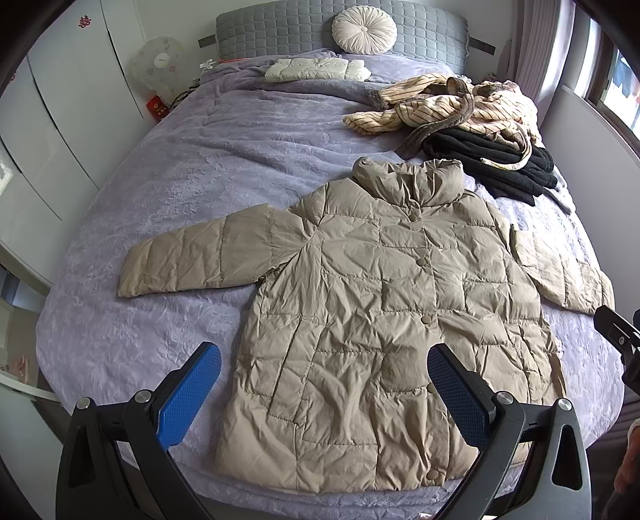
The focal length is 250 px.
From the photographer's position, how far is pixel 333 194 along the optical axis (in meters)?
0.453

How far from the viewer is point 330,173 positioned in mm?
550

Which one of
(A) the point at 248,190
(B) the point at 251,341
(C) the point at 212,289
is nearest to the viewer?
(B) the point at 251,341

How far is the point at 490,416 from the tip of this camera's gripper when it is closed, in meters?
0.093

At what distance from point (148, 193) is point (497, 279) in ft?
2.957

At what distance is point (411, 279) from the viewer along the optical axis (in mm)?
373

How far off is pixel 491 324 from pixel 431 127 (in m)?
0.461

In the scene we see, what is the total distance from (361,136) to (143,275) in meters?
0.664

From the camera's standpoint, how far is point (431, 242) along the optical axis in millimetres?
416

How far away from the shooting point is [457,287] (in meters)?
0.359

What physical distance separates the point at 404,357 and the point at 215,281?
32.8 centimetres

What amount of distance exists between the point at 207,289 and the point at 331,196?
289 millimetres

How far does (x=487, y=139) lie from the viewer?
0.485 metres

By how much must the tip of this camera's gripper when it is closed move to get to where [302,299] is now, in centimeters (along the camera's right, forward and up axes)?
(-3.0, 24.2, -0.5)

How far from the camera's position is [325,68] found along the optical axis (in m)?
0.794

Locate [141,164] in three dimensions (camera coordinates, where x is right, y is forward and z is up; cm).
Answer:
(-69.0, 68.6, 41.2)

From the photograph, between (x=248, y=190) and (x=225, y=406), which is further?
(x=248, y=190)

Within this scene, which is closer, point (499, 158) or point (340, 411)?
point (340, 411)

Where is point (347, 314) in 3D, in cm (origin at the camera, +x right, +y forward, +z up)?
(3.6, 35.4, -6.0)

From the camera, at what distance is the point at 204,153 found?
0.663 m

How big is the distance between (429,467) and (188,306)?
1.482ft

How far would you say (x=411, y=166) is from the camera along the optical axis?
0.480 meters

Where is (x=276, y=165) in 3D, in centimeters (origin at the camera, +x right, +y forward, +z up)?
(-11.7, 57.7, 27.2)

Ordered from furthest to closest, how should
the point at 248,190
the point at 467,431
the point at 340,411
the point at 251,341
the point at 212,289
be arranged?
1. the point at 248,190
2. the point at 212,289
3. the point at 251,341
4. the point at 340,411
5. the point at 467,431

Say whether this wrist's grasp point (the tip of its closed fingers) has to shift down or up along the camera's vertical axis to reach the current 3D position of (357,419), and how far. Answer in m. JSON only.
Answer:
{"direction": "down", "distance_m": 0.145}

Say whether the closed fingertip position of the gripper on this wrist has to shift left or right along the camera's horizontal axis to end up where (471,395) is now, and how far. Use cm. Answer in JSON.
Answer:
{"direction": "right", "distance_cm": 5.3}
